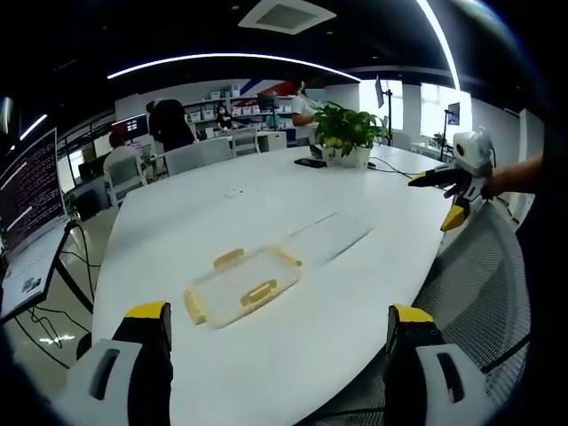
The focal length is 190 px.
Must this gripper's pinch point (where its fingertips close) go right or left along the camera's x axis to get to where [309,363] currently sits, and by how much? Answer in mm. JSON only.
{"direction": "right", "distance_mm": 37}

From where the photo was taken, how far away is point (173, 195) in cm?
68.1

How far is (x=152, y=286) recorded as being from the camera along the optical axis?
27.8cm

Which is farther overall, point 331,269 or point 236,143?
point 236,143

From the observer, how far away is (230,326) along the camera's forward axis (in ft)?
0.73

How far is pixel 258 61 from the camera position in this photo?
4107mm

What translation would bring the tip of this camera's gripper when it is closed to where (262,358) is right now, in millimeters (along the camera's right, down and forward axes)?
(-20, 118, 59)

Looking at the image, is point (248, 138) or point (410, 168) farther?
point (248, 138)

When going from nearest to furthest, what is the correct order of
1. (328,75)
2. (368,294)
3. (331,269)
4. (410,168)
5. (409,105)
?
(368,294) → (331,269) → (410,168) → (409,105) → (328,75)

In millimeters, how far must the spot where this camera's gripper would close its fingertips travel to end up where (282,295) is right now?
160

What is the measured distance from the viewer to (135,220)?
514 mm

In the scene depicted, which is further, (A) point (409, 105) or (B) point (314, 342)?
(A) point (409, 105)

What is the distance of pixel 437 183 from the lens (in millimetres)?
268

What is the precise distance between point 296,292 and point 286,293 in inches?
0.65

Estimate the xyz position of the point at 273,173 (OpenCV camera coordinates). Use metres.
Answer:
(-0.031, -0.203, 0.810)

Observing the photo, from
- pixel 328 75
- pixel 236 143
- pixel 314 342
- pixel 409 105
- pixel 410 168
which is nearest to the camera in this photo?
pixel 314 342

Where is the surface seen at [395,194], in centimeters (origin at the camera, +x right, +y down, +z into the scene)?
(40.8, -8.9, 57.6)

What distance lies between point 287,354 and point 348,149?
864 mm

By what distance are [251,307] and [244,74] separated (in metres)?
6.59

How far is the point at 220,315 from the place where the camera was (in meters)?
0.24

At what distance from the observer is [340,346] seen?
0.621 feet

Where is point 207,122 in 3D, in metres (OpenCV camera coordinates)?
(-2.261, -3.005, 4.902)

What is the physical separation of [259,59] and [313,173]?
5550 millimetres

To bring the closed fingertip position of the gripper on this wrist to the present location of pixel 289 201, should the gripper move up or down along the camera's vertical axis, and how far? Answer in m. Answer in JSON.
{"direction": "up", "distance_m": 0.106}

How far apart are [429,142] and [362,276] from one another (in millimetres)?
3901

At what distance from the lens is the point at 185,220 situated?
19.19 inches

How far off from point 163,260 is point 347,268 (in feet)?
1.22
